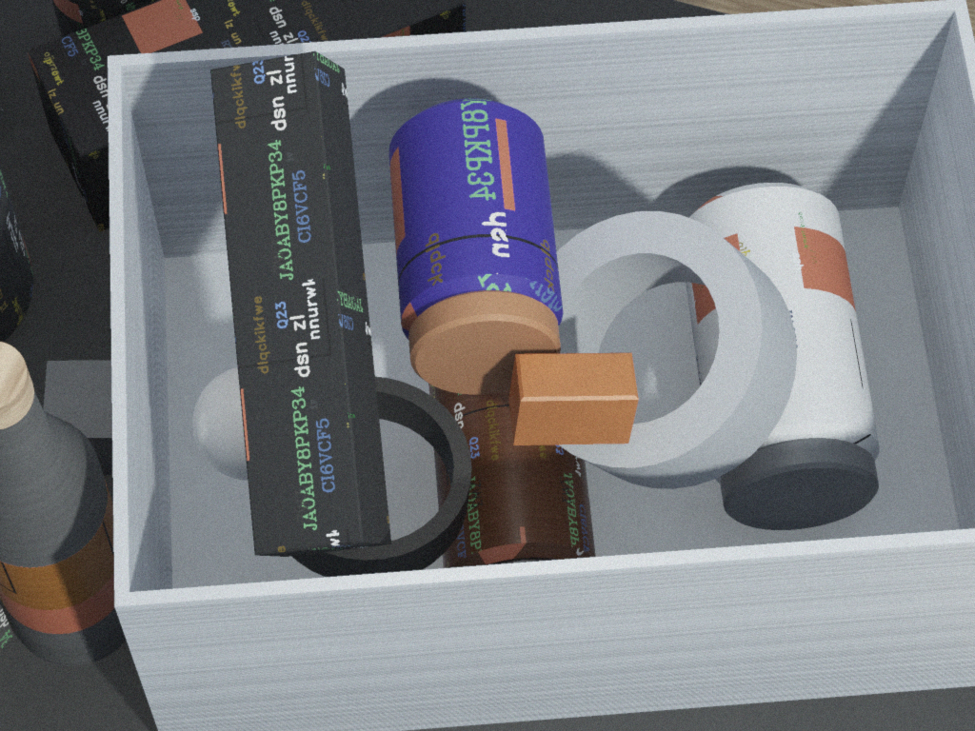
Q1. Along the viewing direction, how far away is the block @ (572, 399)? Roughly is fine.
A1. 101 cm

Q2. Please compute the straight-line distance between the jar @ (830, 376) and the box @ (300, 306). Roughly is fine.
A2. 26 cm

Q3. So how far is the spot at pixel (623, 386) from the block @ (572, 399)? Roughly is fine.
A3. 2 cm

Q4. What's the z-distance of the jar @ (830, 376) from the camera? Roughly is fine.
A4. 111 cm

Q5. Compute the depth of the spot at pixel (722, 357) in camera coordinates. Roughly is fine.
A5. 104 cm

